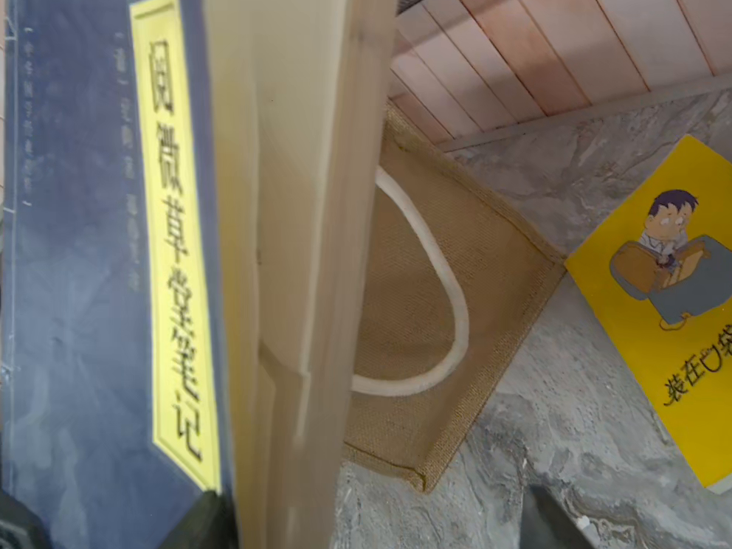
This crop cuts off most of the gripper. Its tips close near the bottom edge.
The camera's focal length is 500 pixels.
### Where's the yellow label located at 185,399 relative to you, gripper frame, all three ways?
41 mm to the left, 12 mm up, 17 mm forward.

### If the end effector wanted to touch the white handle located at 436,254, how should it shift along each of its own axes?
41 mm to the right, 92 mm down, 267 mm forward.

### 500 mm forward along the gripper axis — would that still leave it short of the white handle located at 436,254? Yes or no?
No.

